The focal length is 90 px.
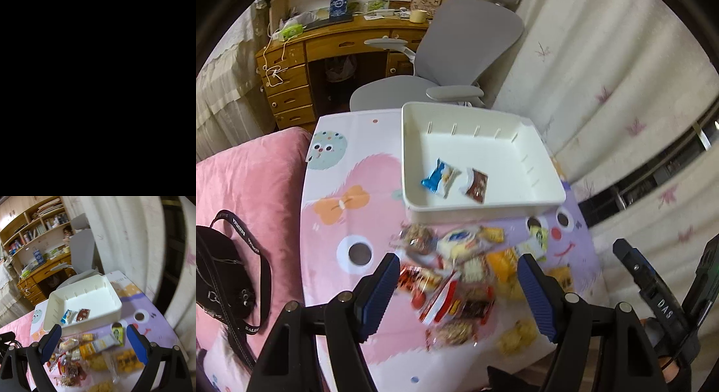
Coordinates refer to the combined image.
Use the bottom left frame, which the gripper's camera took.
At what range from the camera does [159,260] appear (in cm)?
22.3

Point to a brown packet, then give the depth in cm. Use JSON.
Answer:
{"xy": [83, 314], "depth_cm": 41.7}

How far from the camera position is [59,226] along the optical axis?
106.0 cm

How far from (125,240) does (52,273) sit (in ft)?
3.731

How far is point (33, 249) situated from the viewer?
1149 mm

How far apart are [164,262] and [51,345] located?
0.328m

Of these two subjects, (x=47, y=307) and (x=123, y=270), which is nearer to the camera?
(x=47, y=307)

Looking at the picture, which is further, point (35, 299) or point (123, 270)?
point (35, 299)

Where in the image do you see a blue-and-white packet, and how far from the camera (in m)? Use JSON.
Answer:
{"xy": [67, 316], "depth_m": 0.412}

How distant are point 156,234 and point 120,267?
416 mm

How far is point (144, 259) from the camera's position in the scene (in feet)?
0.992

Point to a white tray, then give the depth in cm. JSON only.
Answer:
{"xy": [87, 326], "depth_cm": 32.0}

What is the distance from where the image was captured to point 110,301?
17.36 inches

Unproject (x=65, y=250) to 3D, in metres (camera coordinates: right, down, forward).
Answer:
(-0.442, -0.614, 1.131)

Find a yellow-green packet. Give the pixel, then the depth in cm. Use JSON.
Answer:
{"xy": [118, 334], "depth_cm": 29.7}

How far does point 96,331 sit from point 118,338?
98 mm

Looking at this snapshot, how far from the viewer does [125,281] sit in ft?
1.710

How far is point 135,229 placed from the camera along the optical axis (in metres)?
0.237

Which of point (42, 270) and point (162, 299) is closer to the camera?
point (162, 299)

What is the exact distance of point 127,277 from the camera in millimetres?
544

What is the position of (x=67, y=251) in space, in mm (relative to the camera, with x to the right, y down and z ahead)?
(-421, -598, 1141)
